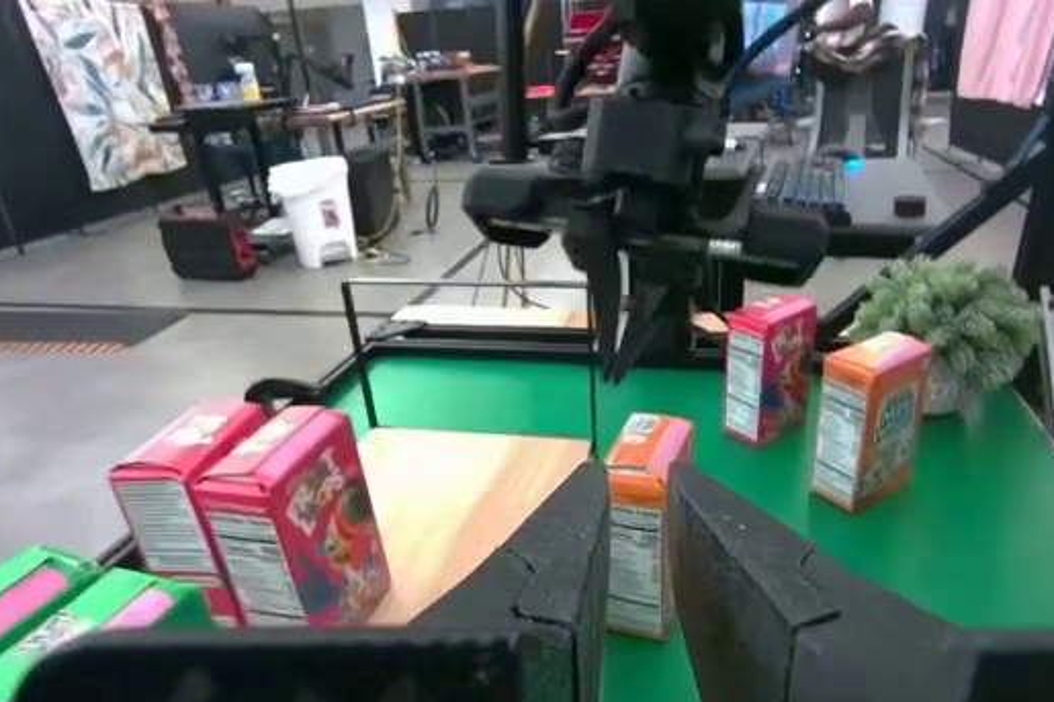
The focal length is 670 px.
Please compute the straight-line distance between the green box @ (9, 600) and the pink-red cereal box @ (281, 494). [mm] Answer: 101 mm
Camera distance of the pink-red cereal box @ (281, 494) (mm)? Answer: 307 mm
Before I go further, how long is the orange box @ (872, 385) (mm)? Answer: 136 mm
